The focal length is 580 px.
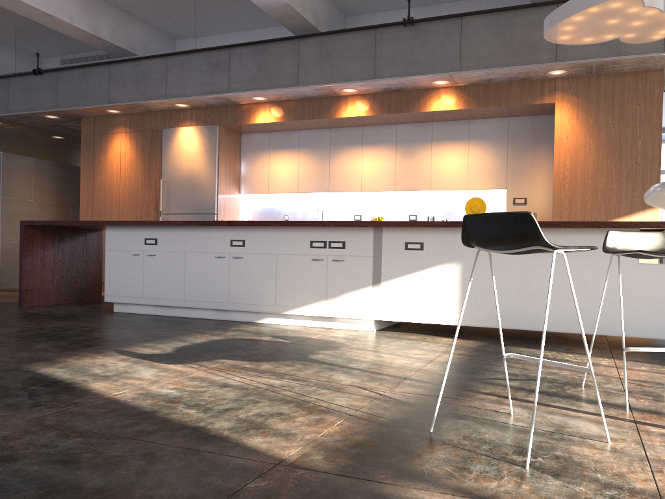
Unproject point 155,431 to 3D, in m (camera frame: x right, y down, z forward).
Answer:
(-0.74, 0.62, 2.11)

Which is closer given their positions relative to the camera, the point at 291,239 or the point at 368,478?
the point at 368,478

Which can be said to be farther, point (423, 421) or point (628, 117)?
point (628, 117)

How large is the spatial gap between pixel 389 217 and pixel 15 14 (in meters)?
6.06

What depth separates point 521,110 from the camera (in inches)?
270

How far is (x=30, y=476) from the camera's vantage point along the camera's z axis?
167 cm

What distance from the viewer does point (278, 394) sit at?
2.72 metres

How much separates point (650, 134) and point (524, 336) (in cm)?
283

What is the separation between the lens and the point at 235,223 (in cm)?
538

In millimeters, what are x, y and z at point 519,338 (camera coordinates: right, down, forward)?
(1365, 643, 4816)

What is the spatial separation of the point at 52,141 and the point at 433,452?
33.4 ft

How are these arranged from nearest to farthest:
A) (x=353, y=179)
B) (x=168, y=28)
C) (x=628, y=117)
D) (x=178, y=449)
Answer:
(x=178, y=449), (x=628, y=117), (x=353, y=179), (x=168, y=28)

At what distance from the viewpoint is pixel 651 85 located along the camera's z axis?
20.0 ft

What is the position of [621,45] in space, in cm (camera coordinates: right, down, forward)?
(265, -217, 577)

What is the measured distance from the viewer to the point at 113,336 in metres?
4.37

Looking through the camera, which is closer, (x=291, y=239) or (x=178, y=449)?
(x=178, y=449)

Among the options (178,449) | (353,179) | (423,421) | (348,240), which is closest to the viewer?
(178,449)

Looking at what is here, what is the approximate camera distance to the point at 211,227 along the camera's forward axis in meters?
5.62

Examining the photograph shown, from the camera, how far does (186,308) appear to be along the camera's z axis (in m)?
5.80

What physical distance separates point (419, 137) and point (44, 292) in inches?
195

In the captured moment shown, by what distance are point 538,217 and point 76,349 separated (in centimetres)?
534

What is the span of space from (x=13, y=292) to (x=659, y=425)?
8.68 meters

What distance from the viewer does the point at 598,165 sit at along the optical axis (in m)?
6.29
